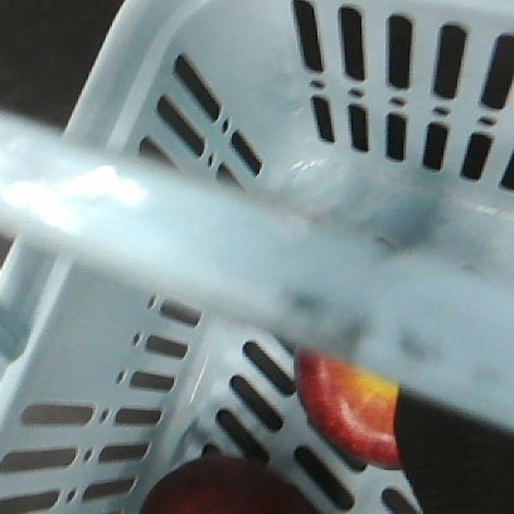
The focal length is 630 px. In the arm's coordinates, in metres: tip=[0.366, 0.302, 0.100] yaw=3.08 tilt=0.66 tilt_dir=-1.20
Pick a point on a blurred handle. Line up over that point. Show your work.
Blurred handle: at (168, 267)
Spot straight below the gripper: (295, 387)
Error right in the picture ≈ 0.011 m (measured parallel to the ground, though from here the point appears left of the landing spot)
Error up in the picture ≈ 0.016 m
Picture right, in the arm's axes = (cos(yaw), sin(yaw)) = (cos(3.08), sin(3.08)) = (-0.998, 0.062)
Picture up, in the arm's axes = (-sin(yaw), cos(yaw)) = (-0.062, -0.998)
Move = error right * picture right + error up * picture up = 0.011 * (-0.998, 0.062) + 0.016 * (-0.062, -0.998) = (-0.012, -0.015) m
Goal = tip + move = (0.366, 0.302) + (-0.012, -0.015) = (0.354, 0.287) m
Distance to move = sqrt((-0.012)^2 + (-0.015)^2) = 0.019 m
Lined up before the move (within 0.02 m)? 0.019 < 0.02, so yes
